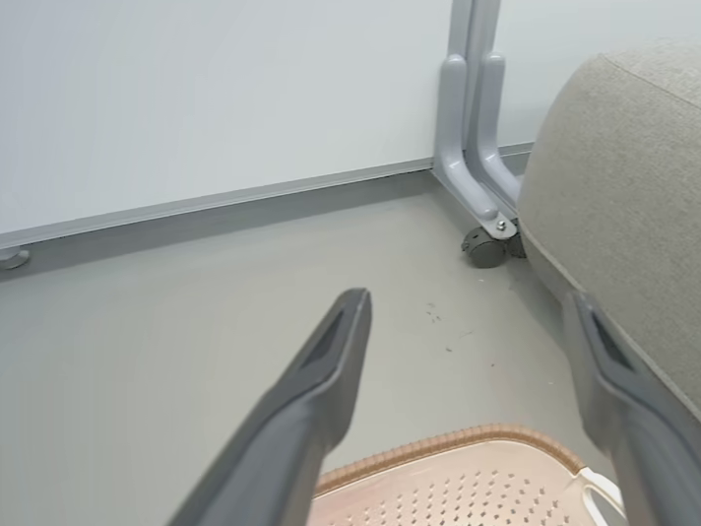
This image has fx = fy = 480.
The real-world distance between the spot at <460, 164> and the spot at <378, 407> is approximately 39.5 centimetres.
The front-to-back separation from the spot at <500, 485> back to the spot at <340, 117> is 31.3 centimetres.
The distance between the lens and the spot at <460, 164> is 72.7 centimetres.
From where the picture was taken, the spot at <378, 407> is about 52.2 centimetres away.
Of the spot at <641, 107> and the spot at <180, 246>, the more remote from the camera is the spot at <180, 246>.
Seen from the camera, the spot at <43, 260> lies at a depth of 71.7 centimetres.
